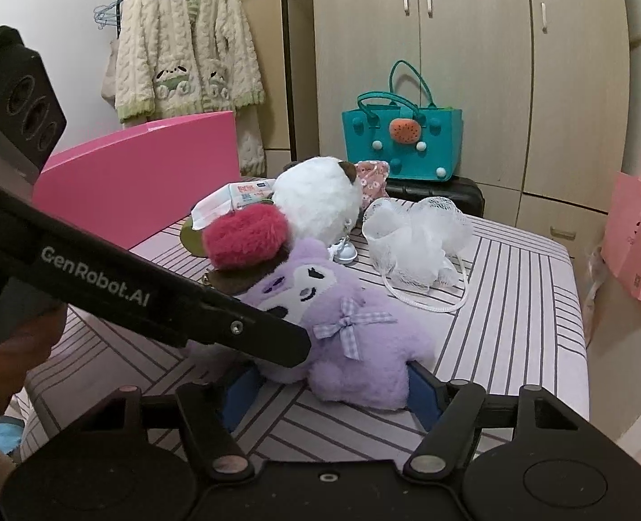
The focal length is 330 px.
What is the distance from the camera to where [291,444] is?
12.7 cm

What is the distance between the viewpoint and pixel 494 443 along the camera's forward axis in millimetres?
112

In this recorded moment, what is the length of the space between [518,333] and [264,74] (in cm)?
134.6

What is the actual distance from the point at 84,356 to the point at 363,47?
1100mm

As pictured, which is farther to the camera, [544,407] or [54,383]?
[54,383]

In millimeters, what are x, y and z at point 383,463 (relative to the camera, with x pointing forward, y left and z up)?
(54, -12, -38)

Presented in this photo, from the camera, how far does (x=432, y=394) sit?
10.5cm

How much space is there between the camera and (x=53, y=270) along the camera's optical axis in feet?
0.214

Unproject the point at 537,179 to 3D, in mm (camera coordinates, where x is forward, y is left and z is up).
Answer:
(884, -685, 276)

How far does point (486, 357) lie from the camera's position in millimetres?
166

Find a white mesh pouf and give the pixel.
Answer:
[416, 237]

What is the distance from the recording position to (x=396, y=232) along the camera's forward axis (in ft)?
0.755

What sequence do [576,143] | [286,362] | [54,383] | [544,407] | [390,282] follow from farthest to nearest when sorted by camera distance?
1. [576,143]
2. [390,282]
3. [54,383]
4. [286,362]
5. [544,407]

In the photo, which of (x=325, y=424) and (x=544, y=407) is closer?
(x=544, y=407)

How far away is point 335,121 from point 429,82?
0.345 m

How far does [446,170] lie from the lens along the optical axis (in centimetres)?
83.4

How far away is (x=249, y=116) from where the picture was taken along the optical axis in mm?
1250

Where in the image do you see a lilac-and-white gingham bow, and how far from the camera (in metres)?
(349, 329), 0.134 metres

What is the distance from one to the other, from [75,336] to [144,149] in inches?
7.78
